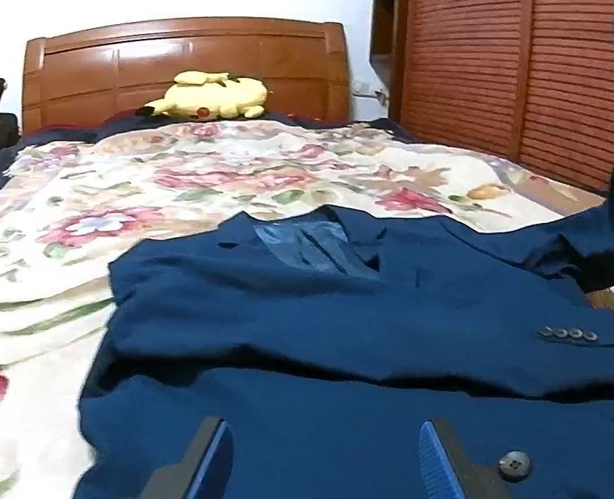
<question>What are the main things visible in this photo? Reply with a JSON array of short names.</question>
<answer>["bed", "headboard", "bedspread", "jacket", "plush toy", "slatted doors or panels", "gripper fingers"]</answer>
<question>Checking: how far is the wooden headboard at (184, 65) from my camera right now?</question>
<answer>169.4 cm.</answer>
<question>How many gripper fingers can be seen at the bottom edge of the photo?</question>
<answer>There are two gripper fingers at the bottom edge.</answer>
<question>how much deeper in the frame is the yellow plush toy at (213, 97) than pixel (565, 164)</question>
<answer>60.8 cm.</answer>
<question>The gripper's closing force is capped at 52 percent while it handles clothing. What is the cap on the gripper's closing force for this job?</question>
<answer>52 percent</answer>
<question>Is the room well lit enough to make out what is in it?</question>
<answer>Yes, the room is bright enough to see things clearly.</answer>
